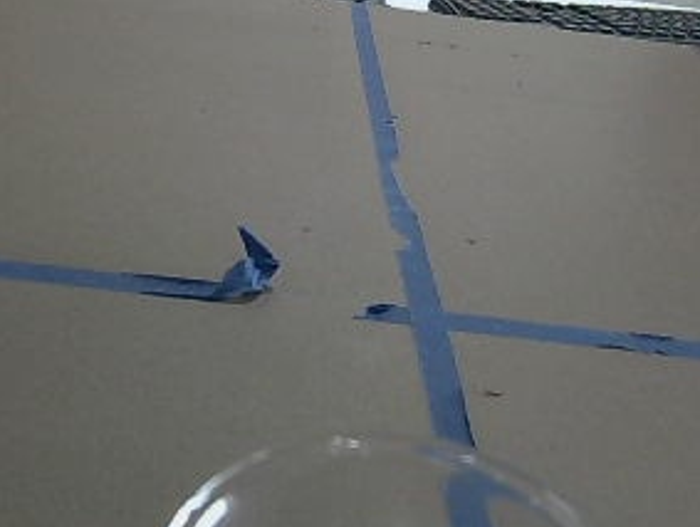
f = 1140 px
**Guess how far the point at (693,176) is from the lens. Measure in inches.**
Its depth is about 19.0 in.

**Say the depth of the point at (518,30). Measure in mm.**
It's 679 mm away.

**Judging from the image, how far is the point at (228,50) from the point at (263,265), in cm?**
Around 23.8 cm.

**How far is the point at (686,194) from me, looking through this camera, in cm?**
It's roughly 46.3 cm from the lens.

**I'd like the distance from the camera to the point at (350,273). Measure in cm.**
34.9 cm.

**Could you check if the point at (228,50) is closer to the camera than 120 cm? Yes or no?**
yes

